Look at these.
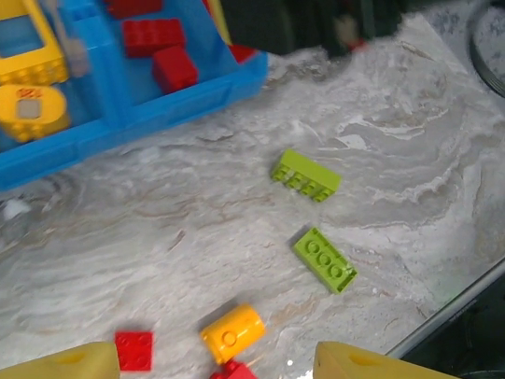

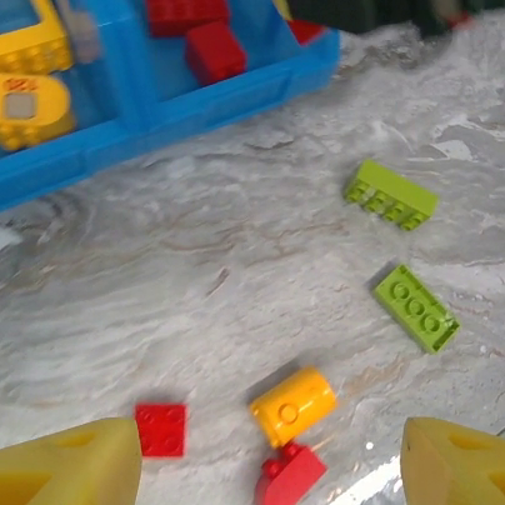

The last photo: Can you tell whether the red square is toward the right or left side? Left
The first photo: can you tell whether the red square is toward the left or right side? Left
